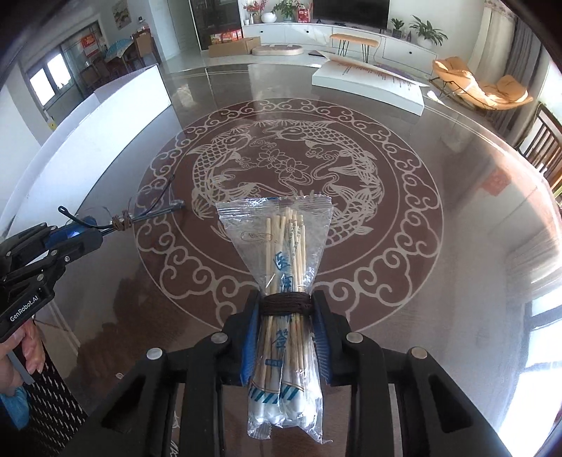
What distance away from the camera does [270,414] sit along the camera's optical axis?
0.253 feet

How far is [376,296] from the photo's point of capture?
0.512ft

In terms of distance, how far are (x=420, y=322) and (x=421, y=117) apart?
334 mm

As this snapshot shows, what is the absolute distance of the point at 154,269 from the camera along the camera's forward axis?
0.574ft

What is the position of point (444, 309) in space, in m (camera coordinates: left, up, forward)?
(-0.141, -0.060, 0.145)

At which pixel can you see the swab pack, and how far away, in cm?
(281, 281), 11.3 cm

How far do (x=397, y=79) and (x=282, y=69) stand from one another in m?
0.25

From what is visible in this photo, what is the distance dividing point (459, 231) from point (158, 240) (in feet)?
1.03

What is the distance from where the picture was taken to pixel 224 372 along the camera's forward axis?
64mm

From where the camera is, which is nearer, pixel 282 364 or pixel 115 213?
pixel 282 364

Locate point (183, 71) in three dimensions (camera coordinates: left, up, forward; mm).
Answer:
(304, 507, 446)

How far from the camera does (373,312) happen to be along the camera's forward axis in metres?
0.15

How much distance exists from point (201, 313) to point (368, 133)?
0.28 meters

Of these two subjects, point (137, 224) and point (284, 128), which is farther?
point (284, 128)

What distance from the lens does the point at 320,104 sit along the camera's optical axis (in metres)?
0.28

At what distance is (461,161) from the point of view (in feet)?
0.74

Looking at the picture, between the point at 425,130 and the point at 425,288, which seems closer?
the point at 425,288

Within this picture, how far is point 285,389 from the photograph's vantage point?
8.3cm
